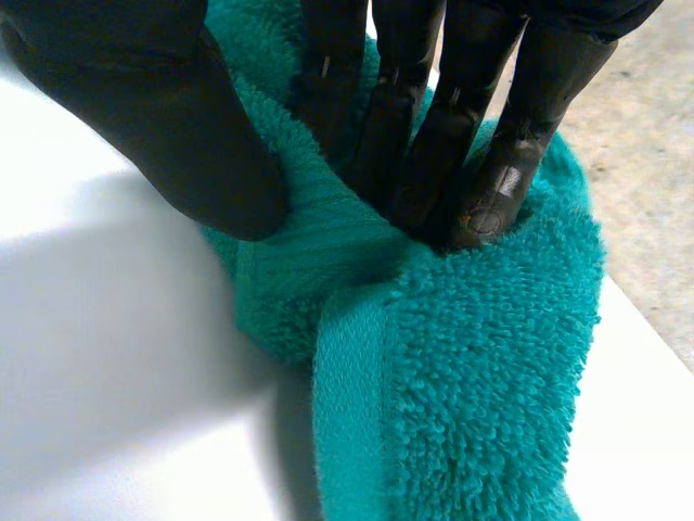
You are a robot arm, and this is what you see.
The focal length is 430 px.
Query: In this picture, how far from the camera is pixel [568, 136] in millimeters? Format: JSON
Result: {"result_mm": 576}
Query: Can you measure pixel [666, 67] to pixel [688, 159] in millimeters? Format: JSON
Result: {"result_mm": 112}
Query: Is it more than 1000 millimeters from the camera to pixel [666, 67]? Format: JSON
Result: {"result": false}
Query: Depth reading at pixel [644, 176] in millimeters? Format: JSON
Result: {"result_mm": 538}
